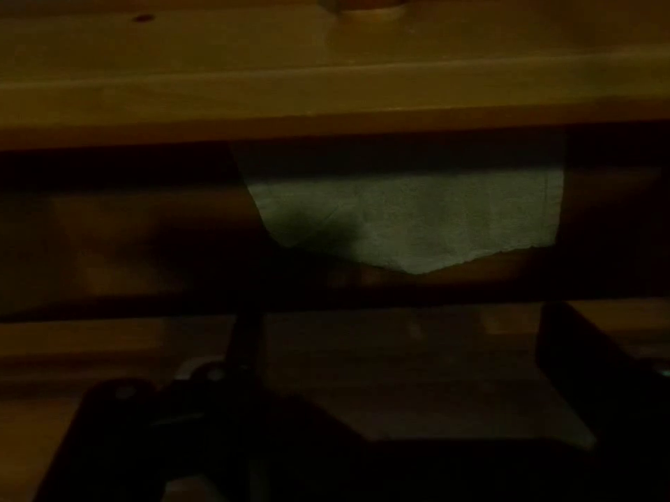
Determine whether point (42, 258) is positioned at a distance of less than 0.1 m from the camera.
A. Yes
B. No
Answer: B
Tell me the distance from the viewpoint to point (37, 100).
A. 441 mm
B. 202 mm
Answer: B
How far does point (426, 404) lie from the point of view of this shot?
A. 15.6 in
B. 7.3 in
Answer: B
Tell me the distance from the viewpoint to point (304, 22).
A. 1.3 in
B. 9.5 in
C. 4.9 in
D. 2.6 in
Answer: B
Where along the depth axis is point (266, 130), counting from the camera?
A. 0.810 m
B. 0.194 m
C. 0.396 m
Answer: B
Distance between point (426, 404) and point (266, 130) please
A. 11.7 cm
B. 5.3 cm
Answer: A
